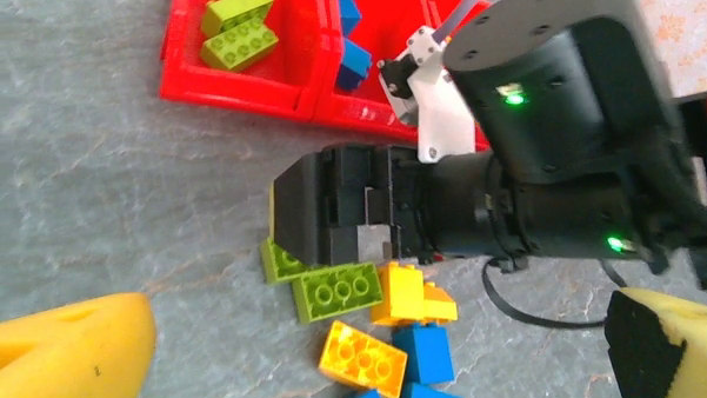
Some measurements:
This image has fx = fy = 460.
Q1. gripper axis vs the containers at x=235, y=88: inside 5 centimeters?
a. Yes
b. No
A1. b

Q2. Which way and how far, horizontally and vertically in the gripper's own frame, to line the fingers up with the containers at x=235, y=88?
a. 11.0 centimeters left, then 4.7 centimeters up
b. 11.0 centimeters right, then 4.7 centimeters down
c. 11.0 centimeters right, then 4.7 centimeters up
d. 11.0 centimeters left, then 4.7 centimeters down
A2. d

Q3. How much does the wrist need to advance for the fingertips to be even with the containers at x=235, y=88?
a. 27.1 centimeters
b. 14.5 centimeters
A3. a

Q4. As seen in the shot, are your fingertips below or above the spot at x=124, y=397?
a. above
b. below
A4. a

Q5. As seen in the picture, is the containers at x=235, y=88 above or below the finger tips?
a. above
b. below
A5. a

